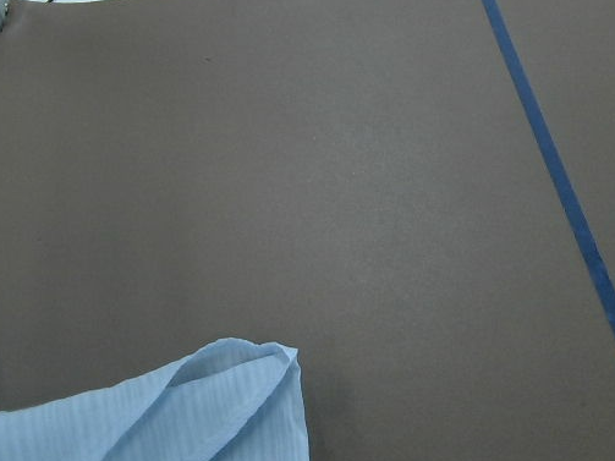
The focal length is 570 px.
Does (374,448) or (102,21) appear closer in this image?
(374,448)

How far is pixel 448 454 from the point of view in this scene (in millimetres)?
283

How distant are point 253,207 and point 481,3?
9.61 inches

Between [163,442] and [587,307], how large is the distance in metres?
0.238

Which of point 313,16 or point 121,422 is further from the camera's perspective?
point 313,16

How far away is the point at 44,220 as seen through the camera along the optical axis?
13.75 inches

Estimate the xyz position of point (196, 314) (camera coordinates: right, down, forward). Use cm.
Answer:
(-6.3, 4.8, 31.9)

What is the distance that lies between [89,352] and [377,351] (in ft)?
0.518

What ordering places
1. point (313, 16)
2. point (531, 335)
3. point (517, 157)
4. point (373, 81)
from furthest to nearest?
point (313, 16) > point (373, 81) > point (517, 157) > point (531, 335)

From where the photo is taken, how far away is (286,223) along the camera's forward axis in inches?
13.62

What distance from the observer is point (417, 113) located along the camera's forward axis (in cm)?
38.5

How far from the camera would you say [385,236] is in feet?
1.118

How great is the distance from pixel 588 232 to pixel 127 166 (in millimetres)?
288

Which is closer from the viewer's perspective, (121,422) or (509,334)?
(121,422)

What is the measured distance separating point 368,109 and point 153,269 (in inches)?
7.05

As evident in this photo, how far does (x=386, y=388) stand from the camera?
29.8cm

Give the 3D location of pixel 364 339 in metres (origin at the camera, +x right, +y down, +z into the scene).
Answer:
(0.031, 0.059, 0.311)

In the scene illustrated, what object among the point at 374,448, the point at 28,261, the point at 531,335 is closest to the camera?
the point at 374,448

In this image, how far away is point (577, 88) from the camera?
15.46 inches

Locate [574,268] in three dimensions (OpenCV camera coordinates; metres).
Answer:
(0.151, 0.021, 0.330)

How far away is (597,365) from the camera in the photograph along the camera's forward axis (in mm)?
303

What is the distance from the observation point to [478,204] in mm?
350

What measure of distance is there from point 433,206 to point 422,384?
4.31 inches
